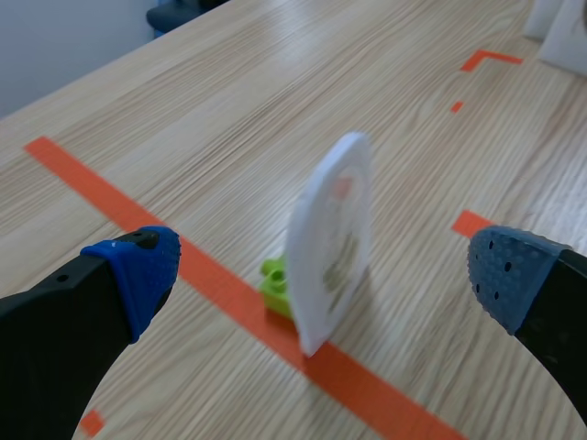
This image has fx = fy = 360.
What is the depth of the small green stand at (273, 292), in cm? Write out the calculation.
Actual size ≈ 2.9 cm
Edges: (269, 258), (277, 313)
Size in pixels = √((277 - 269)² + (313 - 258)²) = 56 px
Depth = focal length × actual size / size in pixels = 360 × 2.9 / 56 = 18.6 cm
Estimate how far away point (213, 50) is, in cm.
37.6
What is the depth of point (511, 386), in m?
0.153
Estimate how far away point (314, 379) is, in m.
0.162
